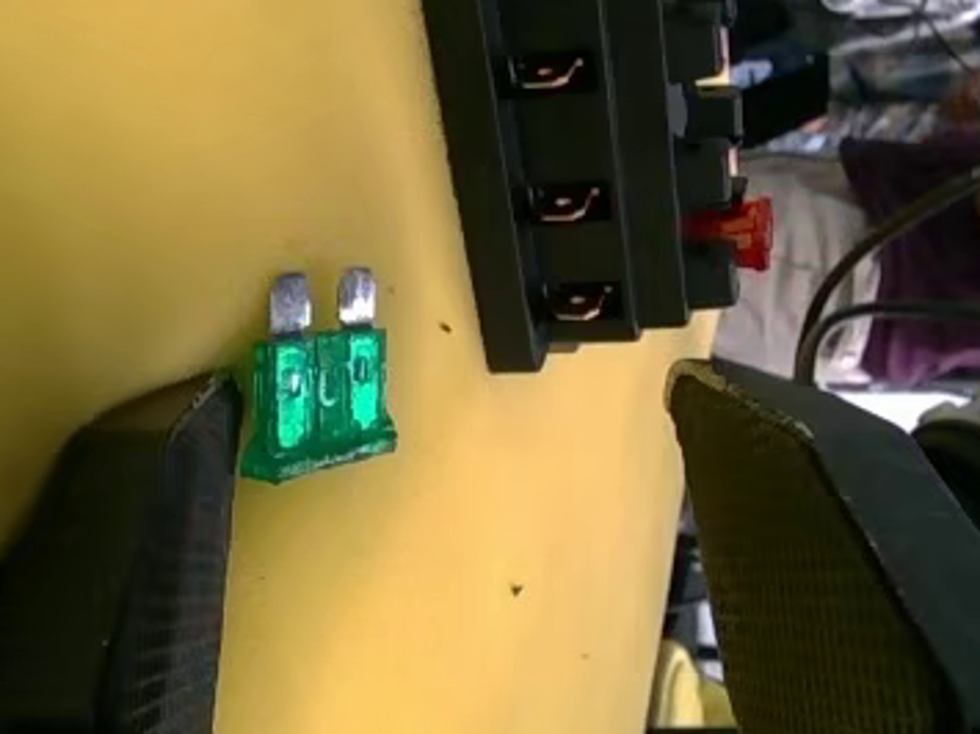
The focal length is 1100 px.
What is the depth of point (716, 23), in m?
0.15
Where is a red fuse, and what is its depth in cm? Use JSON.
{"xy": [743, 224], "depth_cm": 16.2}
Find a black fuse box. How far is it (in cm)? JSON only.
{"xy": [578, 17], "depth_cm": 15.2}
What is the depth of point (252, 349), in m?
0.11
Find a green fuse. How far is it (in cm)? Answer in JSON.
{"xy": [318, 382], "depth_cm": 11.3}
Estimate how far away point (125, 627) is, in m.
0.06
